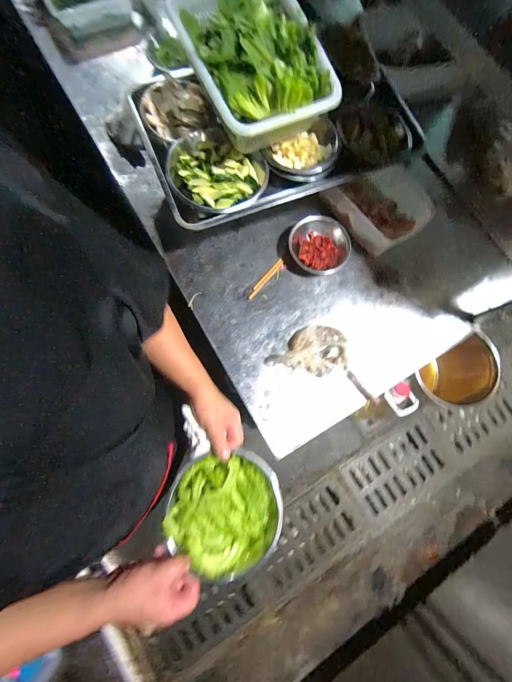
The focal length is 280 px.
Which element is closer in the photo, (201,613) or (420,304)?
(420,304)

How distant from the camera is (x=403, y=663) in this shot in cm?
101.3

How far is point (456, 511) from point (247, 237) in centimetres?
165.6

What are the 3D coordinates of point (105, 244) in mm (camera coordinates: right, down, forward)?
(-376, -240, 700)

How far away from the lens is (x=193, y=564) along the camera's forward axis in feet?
1.355

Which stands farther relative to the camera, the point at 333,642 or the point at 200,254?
the point at 333,642

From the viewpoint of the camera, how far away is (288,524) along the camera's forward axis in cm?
138.7

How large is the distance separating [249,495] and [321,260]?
1.701ft

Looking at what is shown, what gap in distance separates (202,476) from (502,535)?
157.2 cm

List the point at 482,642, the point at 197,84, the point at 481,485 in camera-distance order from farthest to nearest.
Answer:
the point at 481,485
the point at 482,642
the point at 197,84

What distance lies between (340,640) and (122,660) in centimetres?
92.4

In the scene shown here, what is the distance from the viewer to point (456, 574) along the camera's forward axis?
50.86 inches

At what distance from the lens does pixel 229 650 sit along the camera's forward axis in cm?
117.9

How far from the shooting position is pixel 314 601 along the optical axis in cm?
123.3

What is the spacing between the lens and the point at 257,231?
2.294ft

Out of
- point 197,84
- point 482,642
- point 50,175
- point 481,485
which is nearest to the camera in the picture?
point 197,84

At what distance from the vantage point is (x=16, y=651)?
1.035 feet

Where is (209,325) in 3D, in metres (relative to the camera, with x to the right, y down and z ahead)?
(-0.109, -0.035, 0.652)

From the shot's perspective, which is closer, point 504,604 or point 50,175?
point 50,175

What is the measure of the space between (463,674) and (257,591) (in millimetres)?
766

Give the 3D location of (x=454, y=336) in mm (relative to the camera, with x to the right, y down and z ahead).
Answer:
(478, -10, 677)

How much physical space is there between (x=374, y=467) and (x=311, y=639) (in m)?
0.769

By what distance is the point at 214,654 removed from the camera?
3.857 feet
